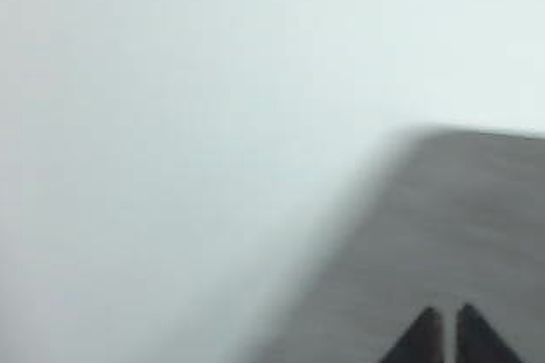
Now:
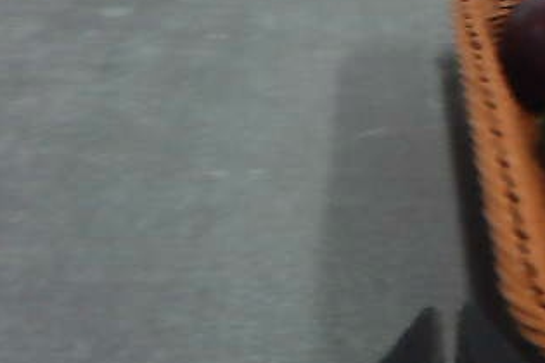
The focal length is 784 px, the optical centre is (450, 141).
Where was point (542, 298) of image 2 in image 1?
out of view
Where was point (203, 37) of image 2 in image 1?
out of view
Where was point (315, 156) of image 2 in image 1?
out of view
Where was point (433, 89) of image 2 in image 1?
out of view
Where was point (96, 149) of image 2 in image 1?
out of view
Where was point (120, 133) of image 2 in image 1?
hidden
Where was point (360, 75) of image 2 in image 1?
out of view
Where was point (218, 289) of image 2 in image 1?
out of view
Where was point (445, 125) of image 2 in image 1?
out of view
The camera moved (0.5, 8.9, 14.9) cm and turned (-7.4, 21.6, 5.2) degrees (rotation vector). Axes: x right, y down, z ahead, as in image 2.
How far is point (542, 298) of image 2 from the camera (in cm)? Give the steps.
Match in image 1: out of view, so can't triangulate
Estimated depth ≈ 22.3 cm
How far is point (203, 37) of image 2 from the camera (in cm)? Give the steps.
Match in image 1: out of view, so can't triangulate
Estimated depth ≈ 49.7 cm
